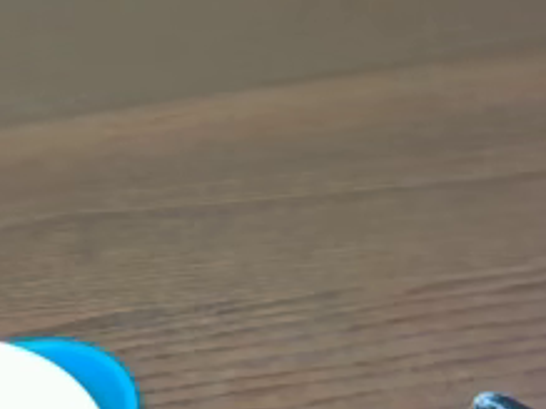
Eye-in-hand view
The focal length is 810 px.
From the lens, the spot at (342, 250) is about 44.7 cm away.
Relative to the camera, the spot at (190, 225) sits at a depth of 47.8 cm.
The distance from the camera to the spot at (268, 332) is 39.3 cm.
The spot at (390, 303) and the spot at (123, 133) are 26.1 cm apart.
